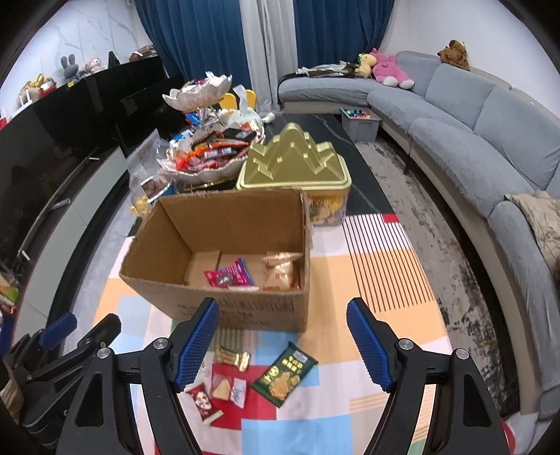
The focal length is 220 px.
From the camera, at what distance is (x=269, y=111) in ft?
7.225

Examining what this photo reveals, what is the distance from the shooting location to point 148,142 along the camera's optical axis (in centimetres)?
49.2

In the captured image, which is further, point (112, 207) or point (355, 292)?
point (112, 207)

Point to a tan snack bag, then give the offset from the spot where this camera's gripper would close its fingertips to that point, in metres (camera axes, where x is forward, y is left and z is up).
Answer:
(282,273), offset (0.186, 0.003, -0.011)

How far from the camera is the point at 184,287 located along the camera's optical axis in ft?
0.642

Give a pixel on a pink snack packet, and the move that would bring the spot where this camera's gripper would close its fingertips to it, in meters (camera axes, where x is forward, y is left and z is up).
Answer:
(229, 274), offset (0.213, 0.089, -0.018)

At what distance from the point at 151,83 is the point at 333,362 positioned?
2860mm

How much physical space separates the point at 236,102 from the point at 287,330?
4.163ft

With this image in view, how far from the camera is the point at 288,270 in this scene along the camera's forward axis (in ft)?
1.038

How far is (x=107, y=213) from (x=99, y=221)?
0.343 feet

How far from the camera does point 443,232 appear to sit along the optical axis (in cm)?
87.2

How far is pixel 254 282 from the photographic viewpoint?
1.162ft

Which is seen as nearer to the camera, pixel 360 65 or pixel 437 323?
pixel 437 323

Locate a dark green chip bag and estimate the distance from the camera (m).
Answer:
(285, 374), 0.256 m

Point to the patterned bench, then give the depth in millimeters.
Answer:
(367, 280), 349 millimeters

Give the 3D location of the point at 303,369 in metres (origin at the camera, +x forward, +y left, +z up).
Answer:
(0.257, -0.028, -0.176)

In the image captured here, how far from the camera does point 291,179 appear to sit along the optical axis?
0.361m

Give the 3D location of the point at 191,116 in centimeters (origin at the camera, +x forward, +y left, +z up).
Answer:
(75.9, 39.4, 53.8)

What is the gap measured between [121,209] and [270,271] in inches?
62.11

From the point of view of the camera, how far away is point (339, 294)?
33.8 cm

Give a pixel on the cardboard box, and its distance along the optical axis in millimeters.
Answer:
(224, 297), 201 millimeters

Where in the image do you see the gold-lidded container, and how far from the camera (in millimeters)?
(294,164), 347 millimeters
